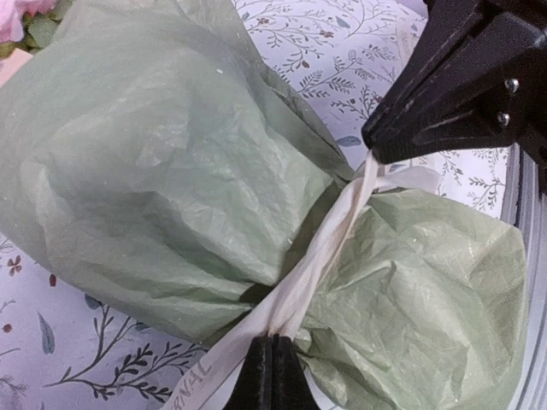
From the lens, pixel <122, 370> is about 12.5 cm away.
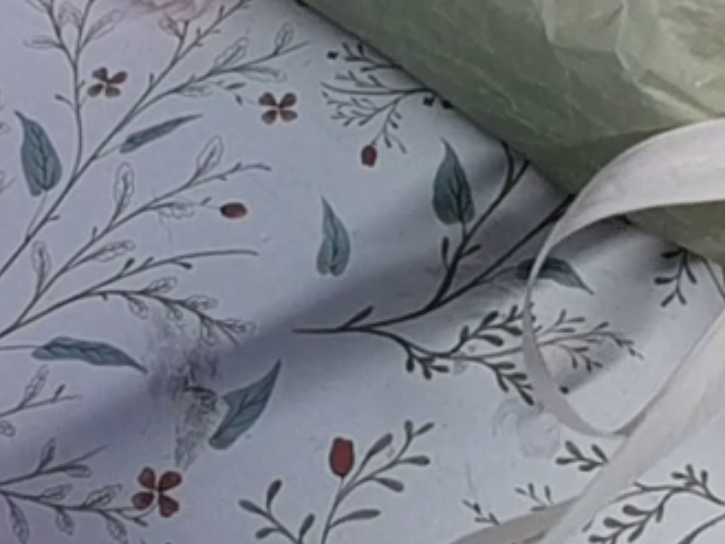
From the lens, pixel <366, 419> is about 21.9 cm away.
